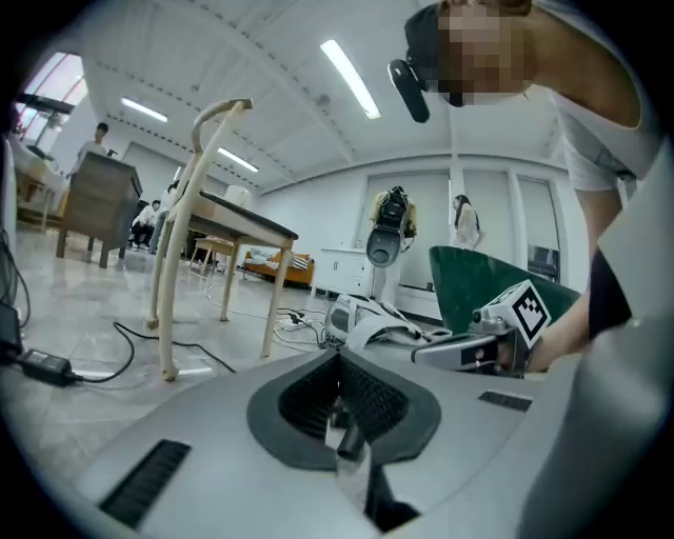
**Question:** Of the two, the spot at <464, 177> and the spot at <312, 172>, which is closest to the camera?
**Answer:** The spot at <464, 177>.

**Question:** Say how much deeper the spot at <254, 264> sits than the spot at <470, 161>.
**Answer:** 4.5 feet.

**Question:** Compare the spot at <436, 153> with the spot at <375, 145>: which one is closer to the camera?
**Answer:** The spot at <436, 153>.

**Question:** 20 feet: is the spot at <367, 170> farther than that from the camera? Write 1 for yes and 0 for no.
**Answer:** 0

**Question:** Using depth, how far is the spot at <367, 170> from the spot at <464, 177>?
**Answer:** 6.1 feet.

